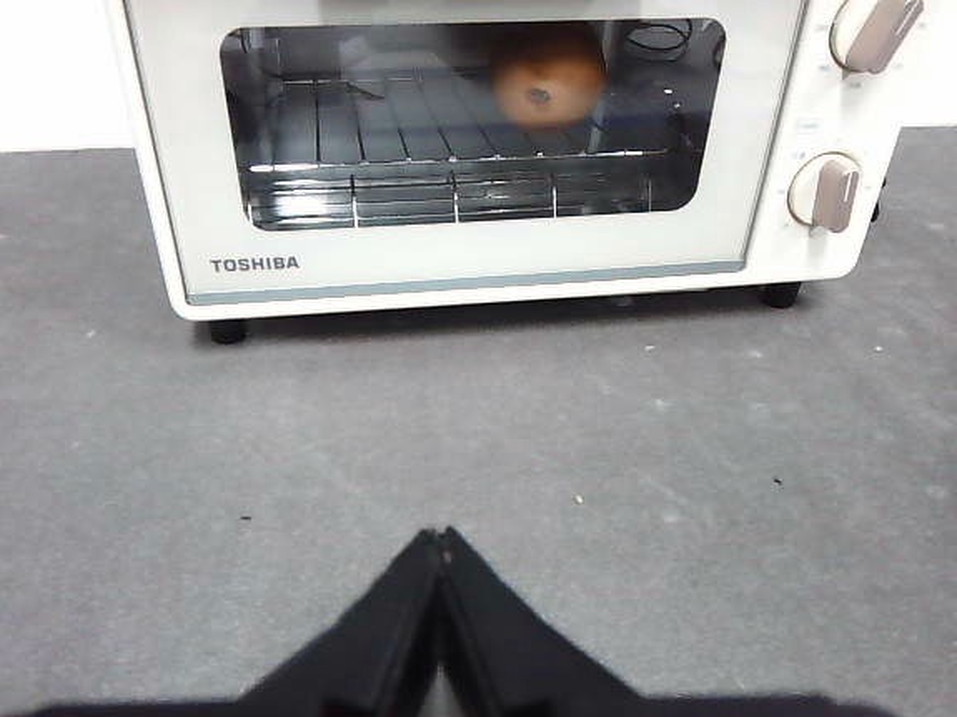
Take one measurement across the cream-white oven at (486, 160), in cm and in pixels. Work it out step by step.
True size ≈ 35.4 cm
Edges: (140, 160), (887, 160)
Size in pixels = 887 − 140 = 747 px
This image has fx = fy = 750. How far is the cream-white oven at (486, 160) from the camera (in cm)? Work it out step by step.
Distance from the camera = focal length × true size / size in pixels = 750 × 35.4 / 747 = 35.5 cm
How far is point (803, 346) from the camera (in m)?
0.41
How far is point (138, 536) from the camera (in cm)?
29.1
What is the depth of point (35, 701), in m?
0.23
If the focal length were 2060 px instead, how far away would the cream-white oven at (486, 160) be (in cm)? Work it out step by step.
Distance from the camera = focal length × true size / size in pixels = 2060 × 35.4 / 747 = 97.6 cm
